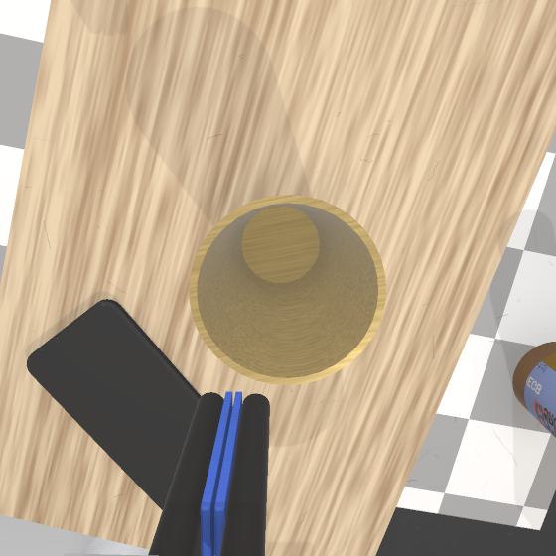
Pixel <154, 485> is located 0.225 m from the end effector's fingertips.
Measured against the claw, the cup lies right.
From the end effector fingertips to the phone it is 0.197 m.
